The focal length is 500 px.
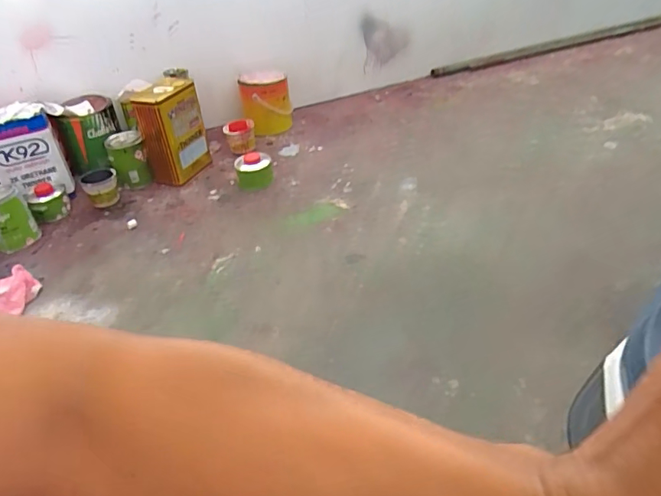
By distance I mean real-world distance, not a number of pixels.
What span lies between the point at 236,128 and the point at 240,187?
209 mm

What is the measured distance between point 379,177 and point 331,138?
0.313 m

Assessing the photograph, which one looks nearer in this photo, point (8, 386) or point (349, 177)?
point (8, 386)

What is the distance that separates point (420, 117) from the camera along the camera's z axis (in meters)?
1.601

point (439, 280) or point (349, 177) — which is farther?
point (349, 177)

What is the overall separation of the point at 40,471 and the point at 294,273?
814 mm

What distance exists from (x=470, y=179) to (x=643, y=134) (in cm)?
53.3

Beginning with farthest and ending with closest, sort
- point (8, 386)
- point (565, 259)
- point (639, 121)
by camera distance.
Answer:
point (639, 121)
point (565, 259)
point (8, 386)

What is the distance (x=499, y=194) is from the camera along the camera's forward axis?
3.917ft

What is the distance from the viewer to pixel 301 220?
1.180 meters

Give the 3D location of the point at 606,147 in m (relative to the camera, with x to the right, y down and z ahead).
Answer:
(0.720, -0.265, 1.361)

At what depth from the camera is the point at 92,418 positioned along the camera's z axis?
0.670 feet

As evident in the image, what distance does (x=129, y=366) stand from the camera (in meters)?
0.212

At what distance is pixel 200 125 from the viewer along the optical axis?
1346 millimetres

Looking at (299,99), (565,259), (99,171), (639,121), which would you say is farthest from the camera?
(299,99)

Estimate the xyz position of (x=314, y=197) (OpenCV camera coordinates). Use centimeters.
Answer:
(-4.4, -13.0, 125.7)

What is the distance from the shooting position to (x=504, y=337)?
875 mm

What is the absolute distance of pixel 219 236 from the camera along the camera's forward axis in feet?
3.740

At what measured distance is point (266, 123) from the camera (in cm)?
152.7

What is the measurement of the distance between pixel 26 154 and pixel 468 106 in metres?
1.320

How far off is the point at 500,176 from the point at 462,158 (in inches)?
4.99

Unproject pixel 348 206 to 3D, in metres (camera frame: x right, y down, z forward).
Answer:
(0.041, -0.100, 1.186)

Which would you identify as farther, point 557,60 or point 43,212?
point 557,60
